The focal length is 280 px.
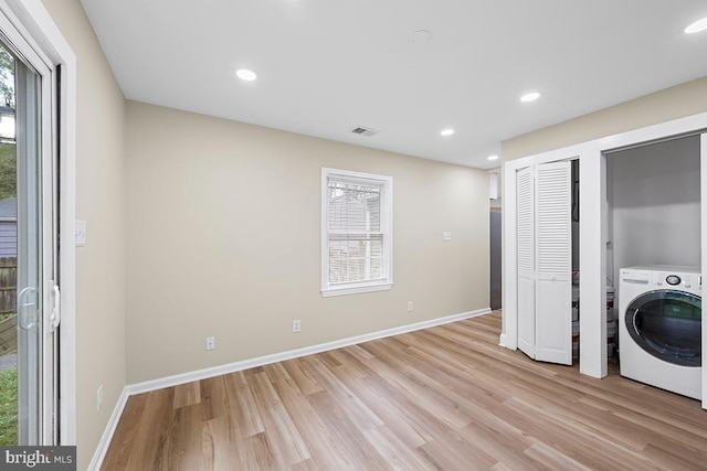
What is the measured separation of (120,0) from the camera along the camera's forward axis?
56.2 inches

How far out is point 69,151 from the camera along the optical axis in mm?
1298

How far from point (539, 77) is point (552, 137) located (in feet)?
3.78

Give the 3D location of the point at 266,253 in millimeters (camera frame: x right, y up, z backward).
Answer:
(-924, -188, -3025)

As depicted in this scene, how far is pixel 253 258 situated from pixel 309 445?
1.75 m

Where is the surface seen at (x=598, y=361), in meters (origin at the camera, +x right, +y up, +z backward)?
(2.27, -1.17, -2.64)

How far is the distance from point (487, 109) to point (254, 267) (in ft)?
9.10

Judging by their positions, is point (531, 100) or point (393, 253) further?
point (393, 253)

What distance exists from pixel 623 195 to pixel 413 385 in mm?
3223

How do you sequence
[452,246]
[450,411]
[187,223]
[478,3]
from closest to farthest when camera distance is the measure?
1. [478,3]
2. [450,411]
3. [187,223]
4. [452,246]

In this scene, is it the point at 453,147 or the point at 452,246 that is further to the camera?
the point at 452,246

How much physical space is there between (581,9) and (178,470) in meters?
3.35

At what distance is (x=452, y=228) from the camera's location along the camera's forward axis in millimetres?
4562

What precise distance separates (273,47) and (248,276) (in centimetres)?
204

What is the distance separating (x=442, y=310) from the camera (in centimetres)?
443

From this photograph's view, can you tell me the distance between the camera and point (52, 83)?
49.6 inches

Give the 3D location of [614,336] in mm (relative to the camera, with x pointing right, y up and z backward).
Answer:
(2848, -1108, -3096)

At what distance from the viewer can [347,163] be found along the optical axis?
141 inches

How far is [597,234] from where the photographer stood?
2646mm

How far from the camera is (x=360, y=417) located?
2094mm

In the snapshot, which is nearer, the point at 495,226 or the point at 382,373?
the point at 382,373

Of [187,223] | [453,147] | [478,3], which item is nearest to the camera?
[478,3]

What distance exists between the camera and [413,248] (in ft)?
13.6
